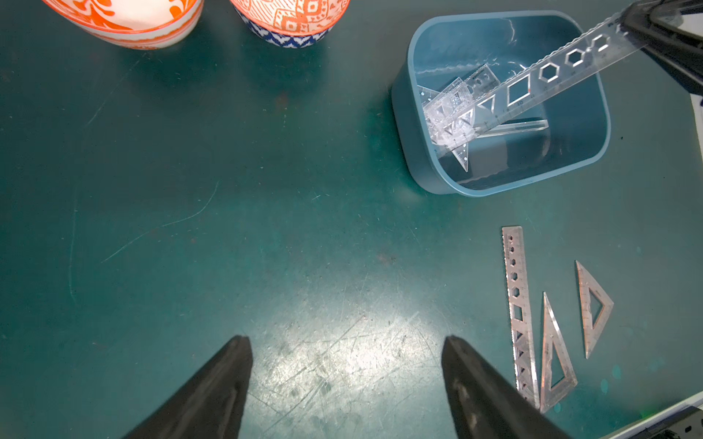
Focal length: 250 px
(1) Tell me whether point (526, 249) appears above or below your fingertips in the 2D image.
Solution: Above.
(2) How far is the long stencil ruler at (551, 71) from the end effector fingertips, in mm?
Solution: About 261 mm.
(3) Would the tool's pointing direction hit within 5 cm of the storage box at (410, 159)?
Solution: No.
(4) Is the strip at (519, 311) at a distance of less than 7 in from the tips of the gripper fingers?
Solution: No.
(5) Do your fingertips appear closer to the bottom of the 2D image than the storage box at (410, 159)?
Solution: Yes.
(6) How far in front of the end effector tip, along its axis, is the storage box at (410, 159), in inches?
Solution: About 8 in.
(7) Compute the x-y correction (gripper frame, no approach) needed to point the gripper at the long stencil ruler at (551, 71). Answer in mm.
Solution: Right: 171 mm and up: 95 mm.
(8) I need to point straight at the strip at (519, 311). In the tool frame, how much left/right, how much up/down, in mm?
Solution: Right: 212 mm and down: 151 mm.
